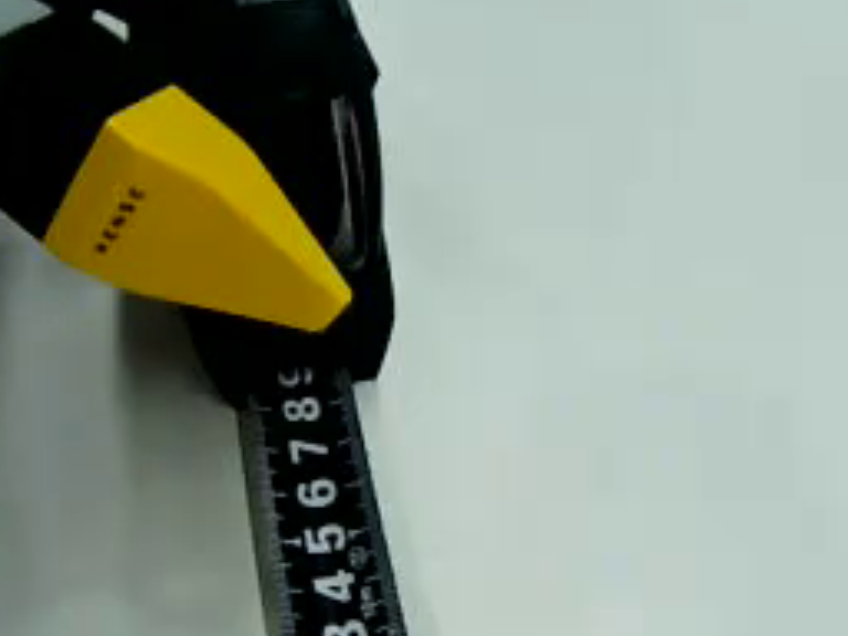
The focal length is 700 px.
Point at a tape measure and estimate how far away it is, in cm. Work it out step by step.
Position in the image: (336, 617)
Edges: (267, 599), (393, 571)
Size in the image = √((393 − 267)² + (599 − 571)²) = 129 px
Physical size ≈ 2.4 cm
Depth = focal length × physical size / size in the image = 700 × 2.4 / 129 = 13.0 cm
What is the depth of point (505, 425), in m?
0.159
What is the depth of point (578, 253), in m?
0.183
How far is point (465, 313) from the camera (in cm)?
17.5
